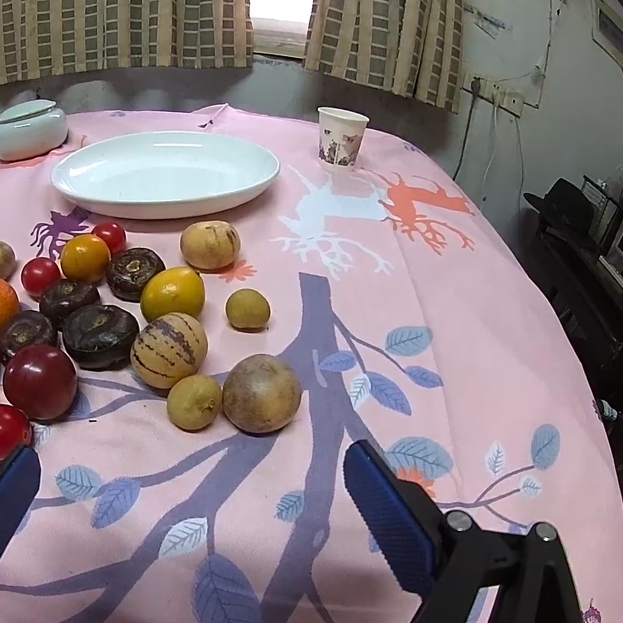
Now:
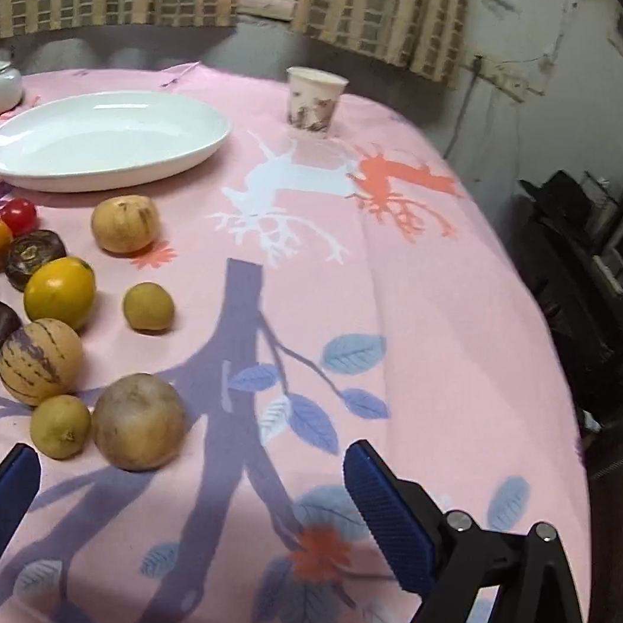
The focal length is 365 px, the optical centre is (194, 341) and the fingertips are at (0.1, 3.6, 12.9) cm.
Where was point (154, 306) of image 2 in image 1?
[257, 306]
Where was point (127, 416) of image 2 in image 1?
[262, 382]
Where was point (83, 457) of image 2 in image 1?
[214, 427]
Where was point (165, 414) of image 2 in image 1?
[291, 380]
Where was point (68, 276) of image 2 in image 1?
[183, 282]
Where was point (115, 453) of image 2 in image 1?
[251, 415]
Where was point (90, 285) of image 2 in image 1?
[202, 290]
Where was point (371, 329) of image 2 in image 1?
[419, 322]
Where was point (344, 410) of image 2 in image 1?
[409, 382]
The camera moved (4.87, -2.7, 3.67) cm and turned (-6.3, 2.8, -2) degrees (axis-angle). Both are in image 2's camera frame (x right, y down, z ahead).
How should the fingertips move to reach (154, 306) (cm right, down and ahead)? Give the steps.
Match in image 1: (257, 306)
Lens distortion: small
With the camera's turn undone = (257, 306) rotated by (6.3, -2.8, 2) degrees = (242, 267)
Shift in x = 242 − 154 = 88 px
Pixels from centre = 242 − 194 = 48 px
Depth = (focal length × move right − pixels from centre × move ahead) ÷ shift = (365 × 4.87 − 48 × 3.67) ÷ 88 = (1777.55 − 176.16) ÷ 88 = 1601.39 ÷ 88 = 18.2 cm
Right of the camera = (x − centre x) × depth ÷ focal length = (154 − 194) × 18.2 ÷ 365 = -2.0 cm
Down from the camera = (y − centre y) × depth ÷ focal length = (306 − 341) × 18.2 ÷ 365 = -1.7 cm
From the fingertips = (right, down, depth) − fingertips = (-2.0, -1.7, 18.2) − (0.1, 3.6, 12.9) = (-2.1, -5.3, 5.3) cm
Is that point where the fingertips would close? no
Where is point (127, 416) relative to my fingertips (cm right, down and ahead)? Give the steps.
Match in image 1: (262, 382)
Lens distortion: small
With the camera's turn undone = (262, 382) rotated by (6.3, -2.8, 2) degrees = (243, 344)
Shift in x = 243 − 127 = 116 px
Pixels from centre = 243 − 194 = 49 px
Depth = (focal length × move right − pixels from centre × move ahead) ÷ shift = (365 × 4.87 − 49 × 3.67) ÷ 116 = (1777.55 − 179.83) ÷ 116 = 1597.72 ÷ 116 = 13.8 cm
Right of the camera = (x − centre x) × depth ÷ focal length = (127 − 194) × 13.8 ÷ 365 = -2.5 cm
Down from the camera = (y − centre y) × depth ÷ focal length = (416 − 341) × 13.8 ÷ 365 = 2.8 cm
From the fingertips = (right, down, depth) − fingertips = (-2.5, 2.8, 13.8) − (0.1, 3.6, 12.9) = (-2.6, -0.8, 0.9) cm
Is that point where the fingertips would close? maybe
